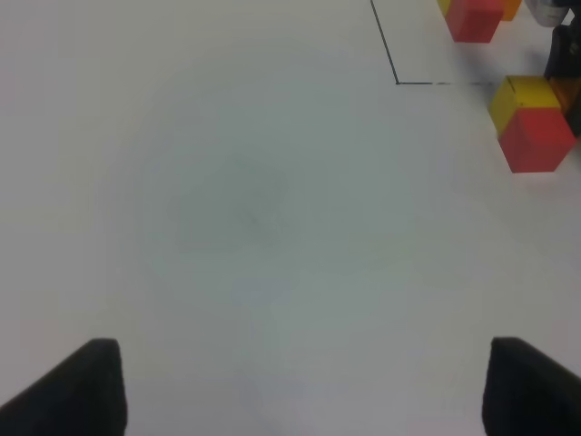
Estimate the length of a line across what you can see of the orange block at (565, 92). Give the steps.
Physical span ~ 2.9 cm
Opposite edges: (565, 78), (565, 113)
Span in the image = 113 - 78 = 35 px
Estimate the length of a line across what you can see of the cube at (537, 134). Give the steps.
Physical span ~ 5.3 cm
Opposite edges: (537, 108), (537, 172)
Span in the image = 172 - 108 = 64 px
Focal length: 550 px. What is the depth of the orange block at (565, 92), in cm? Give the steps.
Depth = focal length * physical span / span in the image = 550 * 2.9 / 35 = 45.6 cm
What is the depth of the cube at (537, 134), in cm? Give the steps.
Depth = focal length * physical span / span in the image = 550 * 5.3 / 64 = 45.5 cm
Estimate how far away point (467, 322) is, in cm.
38.9
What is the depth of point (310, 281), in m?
0.394
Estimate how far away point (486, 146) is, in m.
0.488
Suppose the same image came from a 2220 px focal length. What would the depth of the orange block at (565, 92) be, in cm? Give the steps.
Depth = focal length * physical span / span in the image = 2220 * 2.9 / 35 = 183.9 cm
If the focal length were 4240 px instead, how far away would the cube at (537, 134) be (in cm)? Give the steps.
Depth = focal length * physical span / span in the image = 4240 * 5.3 / 64 = 351.1 cm
